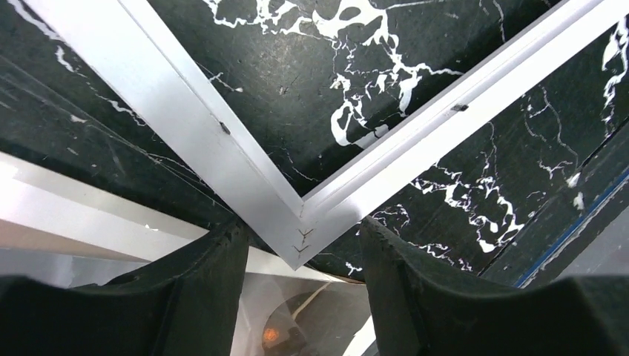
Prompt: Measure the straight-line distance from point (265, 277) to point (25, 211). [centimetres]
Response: 10.9

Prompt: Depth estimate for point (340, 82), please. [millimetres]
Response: 146

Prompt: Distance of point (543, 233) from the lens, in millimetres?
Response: 291

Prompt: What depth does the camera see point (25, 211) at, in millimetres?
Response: 117

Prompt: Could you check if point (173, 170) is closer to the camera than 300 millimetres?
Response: Yes

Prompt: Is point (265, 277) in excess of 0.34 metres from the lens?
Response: No

